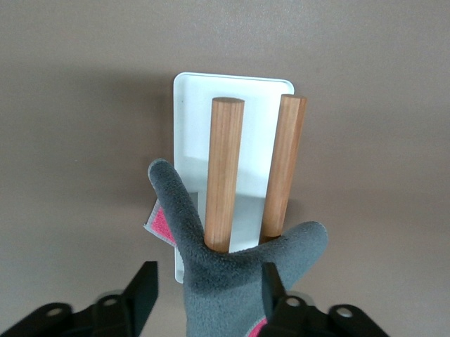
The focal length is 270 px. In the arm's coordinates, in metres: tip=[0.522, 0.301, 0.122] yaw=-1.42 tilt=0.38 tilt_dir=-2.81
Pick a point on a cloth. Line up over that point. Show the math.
Cloth: at (239, 274)
Where the gripper would land: (210, 274)
Error right in the image ~ 0.016 m
Error up in the image ~ 0.009 m
Image right, in the arm's axes = (cos(yaw), sin(yaw)) = (cos(-1.42), sin(-1.42)) = (0.150, -0.989)
Image up, in the arm's axes = (-sin(yaw), cos(yaw)) = (0.989, 0.150)
Move = error right * image right + error up * image up = 0.016 * (0.150, -0.989) + 0.009 * (0.989, 0.150) = (0.011, -0.014) m
Goal = tip + move = (0.522, 0.301) + (0.011, -0.014) = (0.533, 0.287) m
Distance to move = sqrt(0.011**2 + (-0.014)**2) = 0.018 m
Lined up to begin with (within 0.02 m)? 0.018 < 0.02, so yes
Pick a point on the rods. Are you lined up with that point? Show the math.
Rods: at (225, 168)
Where the gripper would land: (210, 274)
Error right in the image ~ 0.010 m
Error up in the image ~ 0.072 m
Image right, in the arm's axes = (cos(yaw), sin(yaw)) = (cos(-1.42), sin(-1.42)) = (0.150, -0.989)
Image up, in the arm's axes = (-sin(yaw), cos(yaw)) = (0.989, 0.150)
Move = error right * image right + error up * image up = 0.010 * (0.150, -0.989) + 0.072 * (0.989, 0.150) = (0.073, 0.001) m
Goal = tip + move = (0.522, 0.301) + (0.073, 0.001) = (0.595, 0.302) m
Distance to move = sqrt(0.073**2 + 0.001**2) = 0.073 m
Lined up (within 0.02 m)? 0.073 >= 0.02, so no
